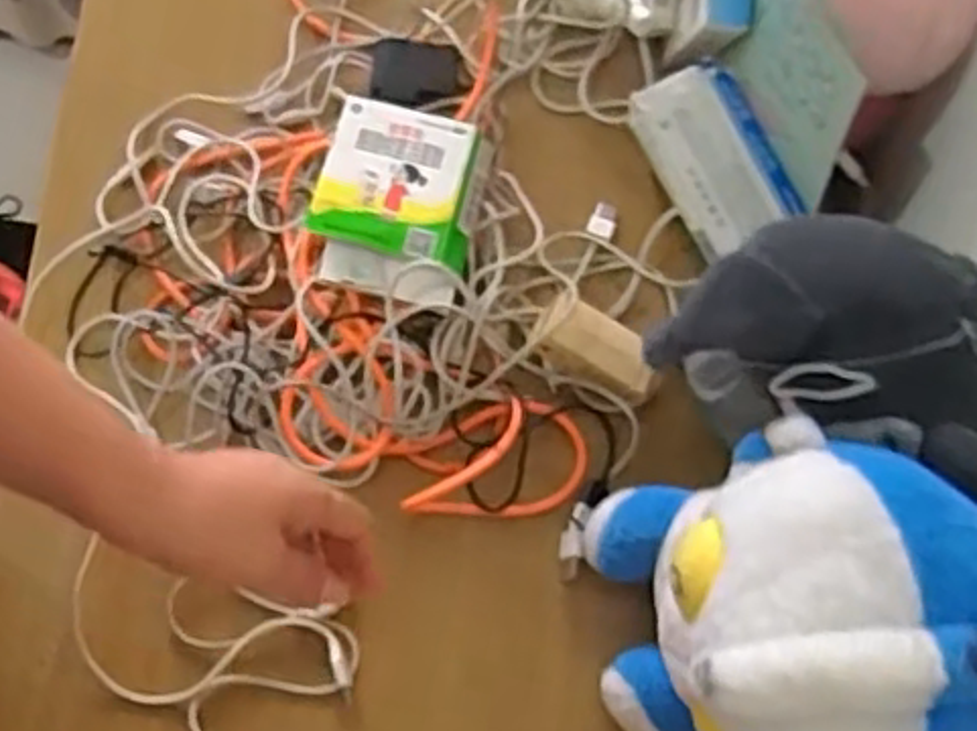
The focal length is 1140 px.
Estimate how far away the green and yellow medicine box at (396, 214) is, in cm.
67.9
